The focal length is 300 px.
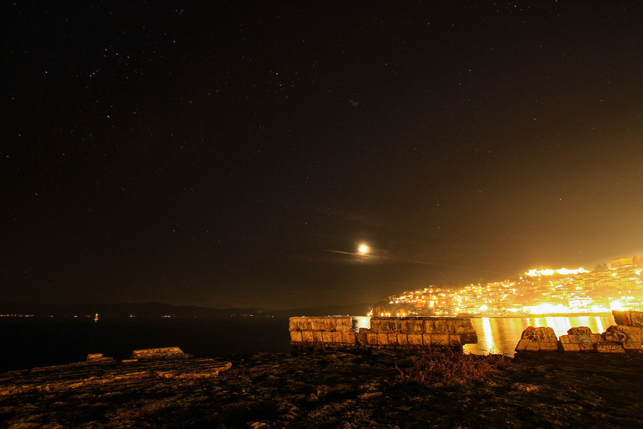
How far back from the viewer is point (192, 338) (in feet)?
248

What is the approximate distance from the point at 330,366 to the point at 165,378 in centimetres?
292

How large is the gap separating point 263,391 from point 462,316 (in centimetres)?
576

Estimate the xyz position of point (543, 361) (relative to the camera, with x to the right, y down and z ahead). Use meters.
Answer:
(4.65, 3.06, 6.23)

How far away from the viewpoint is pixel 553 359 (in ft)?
21.1

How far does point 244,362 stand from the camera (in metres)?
6.67

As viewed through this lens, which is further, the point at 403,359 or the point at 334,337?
the point at 334,337

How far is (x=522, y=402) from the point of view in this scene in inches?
137

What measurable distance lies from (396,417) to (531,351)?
252 inches

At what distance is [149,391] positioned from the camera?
4250mm

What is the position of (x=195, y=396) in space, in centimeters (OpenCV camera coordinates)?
(-166, 240, 393)

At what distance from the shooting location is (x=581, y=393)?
3.87 metres

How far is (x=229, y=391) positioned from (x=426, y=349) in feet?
17.1

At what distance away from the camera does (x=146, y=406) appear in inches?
138

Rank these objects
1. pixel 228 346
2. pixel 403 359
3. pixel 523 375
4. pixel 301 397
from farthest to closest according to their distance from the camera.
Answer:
pixel 228 346
pixel 403 359
pixel 523 375
pixel 301 397

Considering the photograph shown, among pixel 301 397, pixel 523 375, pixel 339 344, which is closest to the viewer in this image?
pixel 301 397

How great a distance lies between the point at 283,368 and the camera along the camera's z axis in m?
5.75

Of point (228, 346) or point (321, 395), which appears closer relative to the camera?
point (321, 395)

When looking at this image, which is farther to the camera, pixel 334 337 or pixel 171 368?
pixel 334 337

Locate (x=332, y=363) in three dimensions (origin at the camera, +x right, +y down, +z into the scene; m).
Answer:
(0.23, 3.08, 6.19)

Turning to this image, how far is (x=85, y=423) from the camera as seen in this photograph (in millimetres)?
3008

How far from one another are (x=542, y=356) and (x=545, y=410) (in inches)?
178

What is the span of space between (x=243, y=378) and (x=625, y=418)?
4.79m
